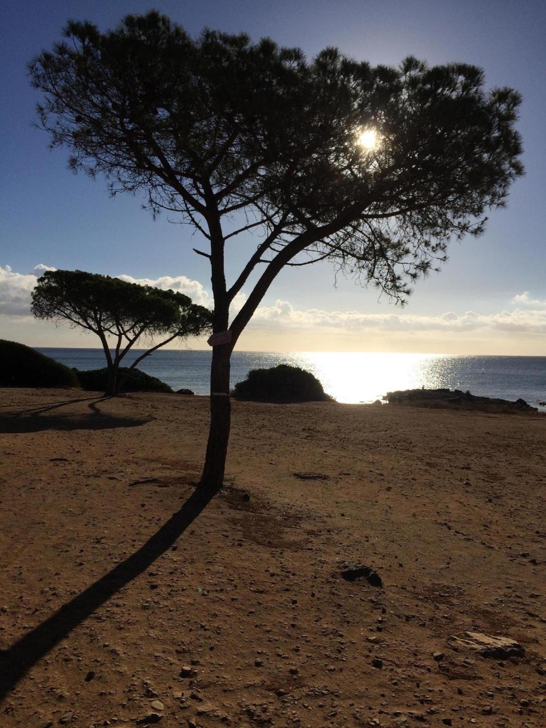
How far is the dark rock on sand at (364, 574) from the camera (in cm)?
491.4
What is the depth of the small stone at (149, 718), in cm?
288.7
